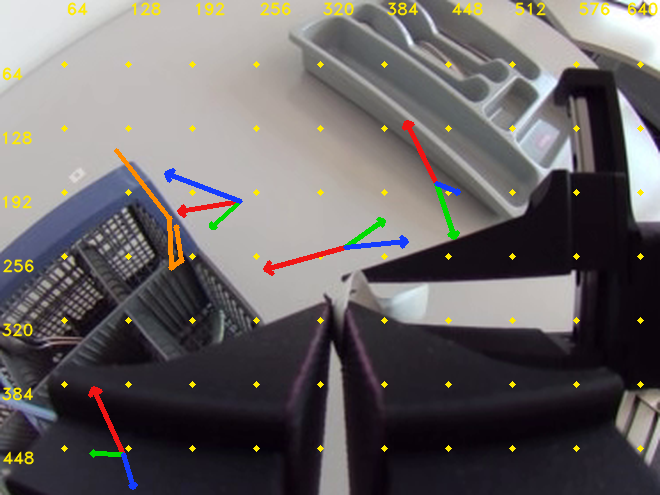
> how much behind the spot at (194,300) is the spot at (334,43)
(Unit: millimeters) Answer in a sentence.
I'd say 200 mm.
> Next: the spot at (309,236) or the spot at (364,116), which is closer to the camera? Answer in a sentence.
The spot at (309,236) is the nearer one.
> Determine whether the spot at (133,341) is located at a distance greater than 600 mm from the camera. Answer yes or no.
no
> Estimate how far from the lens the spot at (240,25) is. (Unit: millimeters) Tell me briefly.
536 mm, roughly.
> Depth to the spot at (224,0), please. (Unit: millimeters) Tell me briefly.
About 567 mm from the camera.
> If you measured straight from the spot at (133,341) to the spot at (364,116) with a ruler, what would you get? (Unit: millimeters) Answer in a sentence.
I get 361 mm.
